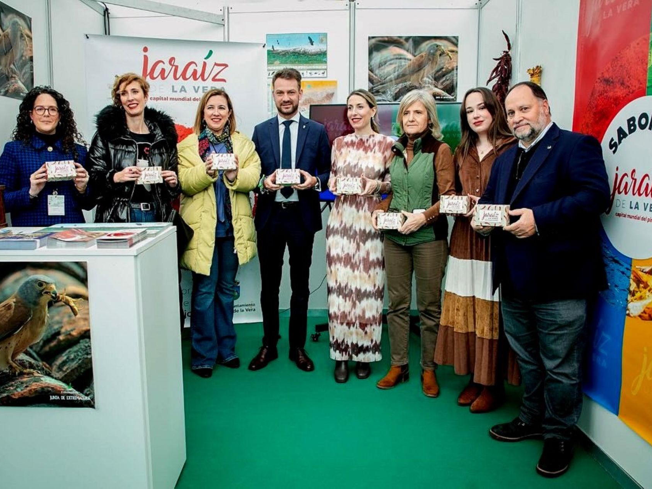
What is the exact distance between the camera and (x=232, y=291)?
3.60 metres

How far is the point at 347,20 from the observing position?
182 inches

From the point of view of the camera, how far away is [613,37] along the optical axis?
7.57 feet

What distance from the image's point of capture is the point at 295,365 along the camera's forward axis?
362cm

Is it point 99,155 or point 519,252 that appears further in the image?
point 99,155

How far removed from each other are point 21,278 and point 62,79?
8.52 ft

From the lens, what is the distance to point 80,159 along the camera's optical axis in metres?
3.06

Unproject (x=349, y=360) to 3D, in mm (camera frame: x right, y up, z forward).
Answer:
(147, -722, 3415)

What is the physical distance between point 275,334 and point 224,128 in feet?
4.51

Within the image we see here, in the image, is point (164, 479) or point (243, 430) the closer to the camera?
point (164, 479)

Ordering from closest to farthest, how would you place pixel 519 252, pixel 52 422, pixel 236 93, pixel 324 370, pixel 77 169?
pixel 52 422 < pixel 519 252 < pixel 77 169 < pixel 324 370 < pixel 236 93

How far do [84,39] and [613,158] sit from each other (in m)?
3.67

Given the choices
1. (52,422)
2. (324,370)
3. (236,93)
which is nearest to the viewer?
(52,422)

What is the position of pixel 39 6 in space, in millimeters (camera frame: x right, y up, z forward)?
(-1831, 1522, 3496)

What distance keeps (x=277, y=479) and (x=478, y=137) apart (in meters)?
1.96

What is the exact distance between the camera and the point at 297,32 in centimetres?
464

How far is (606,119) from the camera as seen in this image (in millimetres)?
2369

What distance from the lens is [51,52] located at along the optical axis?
11.9ft

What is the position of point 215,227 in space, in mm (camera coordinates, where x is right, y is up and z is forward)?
(-680, 103, 3377)

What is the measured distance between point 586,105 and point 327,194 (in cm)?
209

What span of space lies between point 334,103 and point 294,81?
4.39ft

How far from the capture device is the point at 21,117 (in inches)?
115

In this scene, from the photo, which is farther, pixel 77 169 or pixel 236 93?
pixel 236 93
